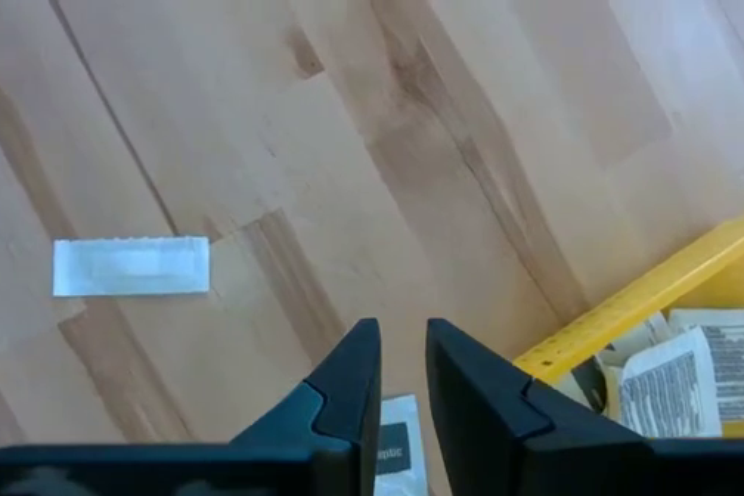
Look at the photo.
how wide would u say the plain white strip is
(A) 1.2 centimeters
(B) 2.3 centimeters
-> B
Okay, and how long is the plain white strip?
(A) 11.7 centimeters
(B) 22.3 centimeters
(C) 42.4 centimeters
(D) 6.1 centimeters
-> D
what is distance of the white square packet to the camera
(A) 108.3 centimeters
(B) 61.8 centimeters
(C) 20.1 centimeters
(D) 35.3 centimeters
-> C
